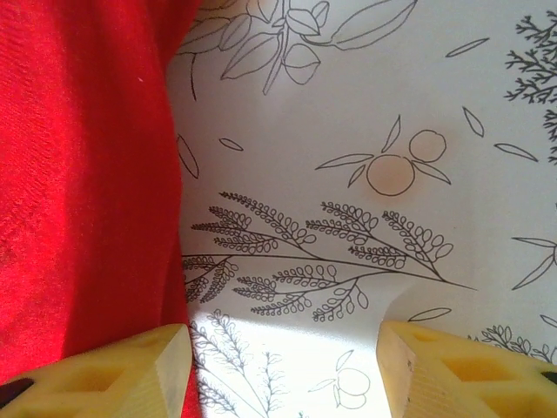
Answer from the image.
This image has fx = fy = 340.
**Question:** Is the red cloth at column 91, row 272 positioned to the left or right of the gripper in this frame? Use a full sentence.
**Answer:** From the hand's current position, the red cloth is to the left.

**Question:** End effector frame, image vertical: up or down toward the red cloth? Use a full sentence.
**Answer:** To point right at the red cloth, the image-frame shift for the gripper is up.

